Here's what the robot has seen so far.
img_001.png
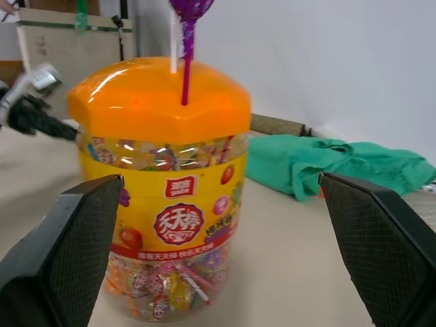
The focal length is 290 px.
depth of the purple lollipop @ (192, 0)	13 cm
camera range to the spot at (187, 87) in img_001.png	17 cm
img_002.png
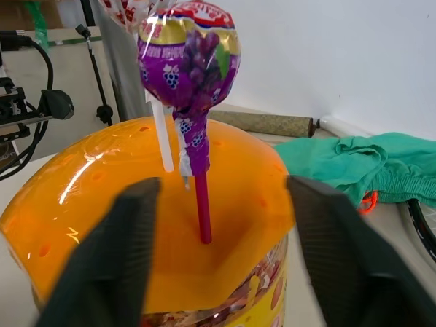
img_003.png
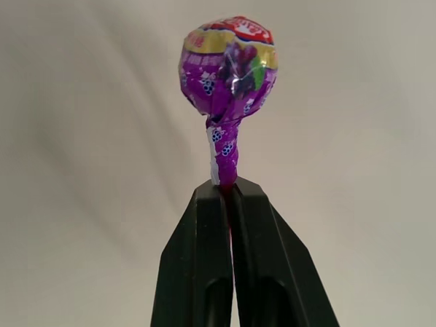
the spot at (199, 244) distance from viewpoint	6 cm
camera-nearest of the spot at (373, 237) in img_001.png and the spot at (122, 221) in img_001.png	the spot at (373, 237) in img_001.png
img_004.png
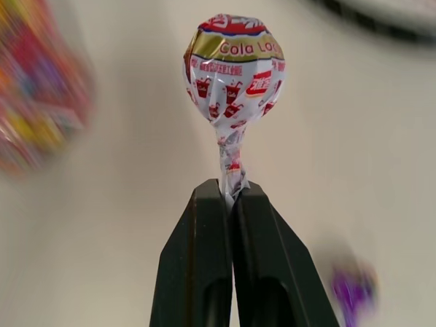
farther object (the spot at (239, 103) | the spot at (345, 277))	the spot at (345, 277)
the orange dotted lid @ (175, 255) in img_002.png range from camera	11 cm
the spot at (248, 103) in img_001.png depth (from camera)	20 cm
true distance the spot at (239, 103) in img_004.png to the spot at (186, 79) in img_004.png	2 cm
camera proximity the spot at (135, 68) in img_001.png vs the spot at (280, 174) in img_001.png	the spot at (135, 68) in img_001.png
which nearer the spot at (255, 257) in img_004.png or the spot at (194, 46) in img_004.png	the spot at (255, 257) in img_004.png
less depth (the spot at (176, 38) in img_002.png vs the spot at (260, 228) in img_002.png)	the spot at (176, 38) in img_002.png
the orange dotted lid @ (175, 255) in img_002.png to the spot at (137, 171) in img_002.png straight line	5 cm
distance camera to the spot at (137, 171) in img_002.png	14 cm
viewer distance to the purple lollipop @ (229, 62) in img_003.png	7 cm
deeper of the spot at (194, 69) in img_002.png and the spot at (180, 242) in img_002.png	the spot at (180, 242) in img_002.png
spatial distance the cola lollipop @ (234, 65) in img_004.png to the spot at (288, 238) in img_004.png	5 cm
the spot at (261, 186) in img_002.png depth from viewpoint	12 cm
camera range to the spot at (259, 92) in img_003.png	7 cm
